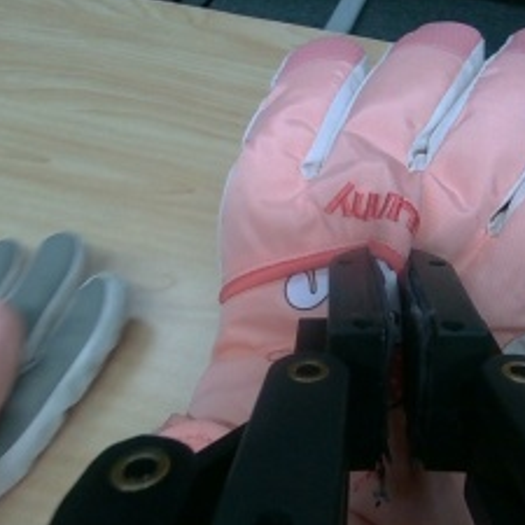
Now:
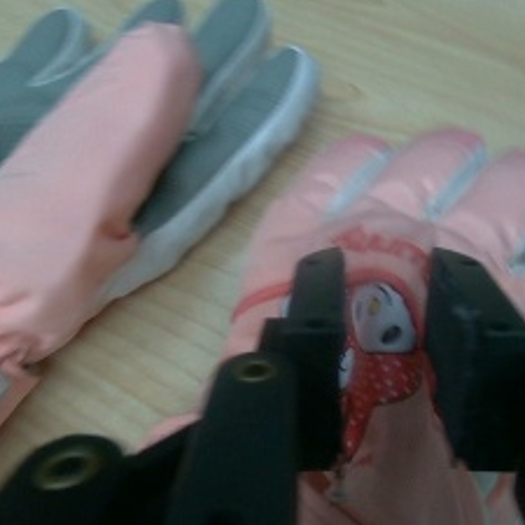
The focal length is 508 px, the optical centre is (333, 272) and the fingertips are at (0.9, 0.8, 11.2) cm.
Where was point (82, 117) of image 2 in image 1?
out of view
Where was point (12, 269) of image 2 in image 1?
out of view
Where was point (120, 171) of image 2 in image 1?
out of view
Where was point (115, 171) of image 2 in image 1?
out of view
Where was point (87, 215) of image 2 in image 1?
out of view
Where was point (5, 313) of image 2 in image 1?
out of view
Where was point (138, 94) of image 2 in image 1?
out of view
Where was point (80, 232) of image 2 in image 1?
out of view
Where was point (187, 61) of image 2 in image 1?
[10, 324]
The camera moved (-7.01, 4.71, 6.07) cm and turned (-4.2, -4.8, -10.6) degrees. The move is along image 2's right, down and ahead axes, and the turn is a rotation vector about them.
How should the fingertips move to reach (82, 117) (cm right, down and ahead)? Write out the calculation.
In image 1: out of view, so can't triangulate
Estimated depth ≈ 13.8 cm
Right of the camera = (x - centre x) · depth / focal length = (82 - 333) · 13.8 / 508 = -6.8 cm
Down from the camera = (y - centre y) · depth / focal length = (117 - 272) · 13.8 / 508 = -4.2 cm
Offset = (right, down, depth) - fingertips = (-6.8, -4.2, 13.8) - (0.9, 0.8, 11.2) = (-7.7, -5.0, 2.6) cm
Between the fingers? no
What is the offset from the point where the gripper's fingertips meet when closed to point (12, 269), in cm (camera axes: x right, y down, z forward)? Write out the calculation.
In image 1: out of view, so can't triangulate
Estimated depth ≈ 12.4 cm
Right of the camera = (x - centre x) · depth / focal length = (12 - 333) · 12.4 / 508 = -7.8 cm
Down from the camera = (y - centre y) · depth / focal length = (269 - 272) · 12.4 / 508 = -0.1 cm
Offset = (right, down, depth) - fingertips = (-7.8, -0.1, 12.4) - (0.9, 0.8, 11.2) = (-8.7, -0.9, 1.2) cm
Between the fingers? no
